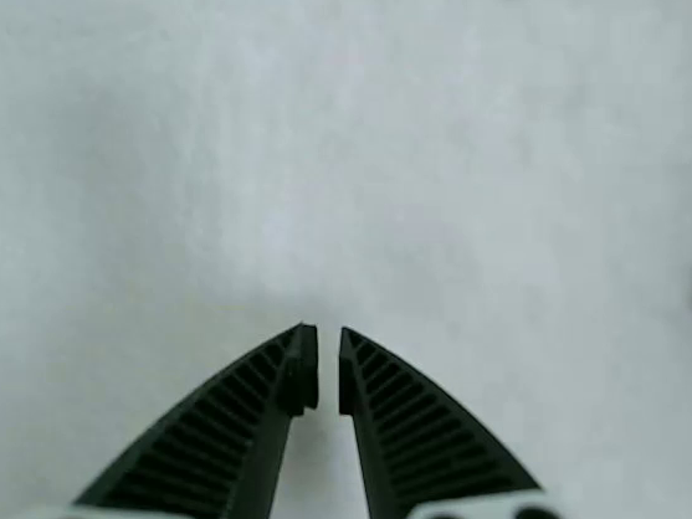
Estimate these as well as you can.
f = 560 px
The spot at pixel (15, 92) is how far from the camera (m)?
0.18

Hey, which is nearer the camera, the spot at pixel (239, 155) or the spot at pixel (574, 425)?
spot at pixel (574, 425)

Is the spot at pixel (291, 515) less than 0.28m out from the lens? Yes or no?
Yes.

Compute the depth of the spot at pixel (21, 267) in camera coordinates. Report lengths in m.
0.17

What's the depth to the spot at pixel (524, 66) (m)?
0.14

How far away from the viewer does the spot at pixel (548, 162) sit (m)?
0.14

